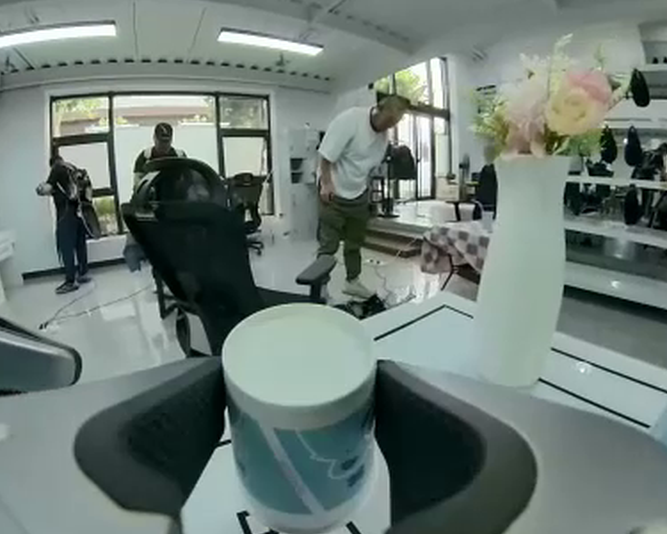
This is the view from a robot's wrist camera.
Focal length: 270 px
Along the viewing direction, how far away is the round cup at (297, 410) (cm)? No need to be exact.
Its depth is about 7 centimetres.
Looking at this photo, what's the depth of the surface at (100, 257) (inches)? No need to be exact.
It's about 121 inches away.
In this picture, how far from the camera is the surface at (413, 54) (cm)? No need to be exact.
299 centimetres from the camera.
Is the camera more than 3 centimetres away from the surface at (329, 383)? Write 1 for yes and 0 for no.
1
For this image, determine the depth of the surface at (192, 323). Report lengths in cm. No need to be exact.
It's 82 centimetres away.
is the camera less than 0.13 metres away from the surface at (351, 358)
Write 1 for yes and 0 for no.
1
